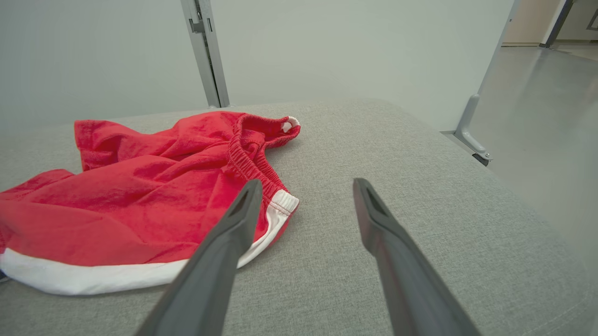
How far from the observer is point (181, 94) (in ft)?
2.538

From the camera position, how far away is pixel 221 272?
0.068m

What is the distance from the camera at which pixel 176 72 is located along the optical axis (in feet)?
2.404

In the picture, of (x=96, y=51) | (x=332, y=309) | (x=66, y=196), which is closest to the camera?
(x=332, y=309)

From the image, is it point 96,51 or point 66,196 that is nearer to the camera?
point 66,196

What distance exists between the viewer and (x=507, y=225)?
0.243 meters

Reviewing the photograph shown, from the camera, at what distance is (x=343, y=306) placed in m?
0.185

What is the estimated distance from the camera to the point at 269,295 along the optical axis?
188 mm

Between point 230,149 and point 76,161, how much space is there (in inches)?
9.89

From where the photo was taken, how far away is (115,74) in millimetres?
701

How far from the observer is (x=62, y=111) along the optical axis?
73.4cm

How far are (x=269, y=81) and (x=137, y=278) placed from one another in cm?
72.8

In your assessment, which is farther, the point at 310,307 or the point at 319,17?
the point at 319,17

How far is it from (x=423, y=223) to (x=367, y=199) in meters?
0.190

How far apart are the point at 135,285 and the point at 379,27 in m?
0.877

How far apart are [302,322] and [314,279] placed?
34 millimetres

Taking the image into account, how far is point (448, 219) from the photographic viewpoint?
0.808 feet

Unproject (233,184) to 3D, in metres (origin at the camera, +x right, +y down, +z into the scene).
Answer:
(-0.070, 0.018, 0.246)

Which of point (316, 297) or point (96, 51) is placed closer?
point (316, 297)

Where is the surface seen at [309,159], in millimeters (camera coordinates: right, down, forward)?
(15, -11, 317)

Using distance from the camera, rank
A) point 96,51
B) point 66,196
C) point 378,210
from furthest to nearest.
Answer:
1. point 96,51
2. point 66,196
3. point 378,210

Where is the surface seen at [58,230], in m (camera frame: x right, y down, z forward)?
(-0.215, 0.056, 0.195)
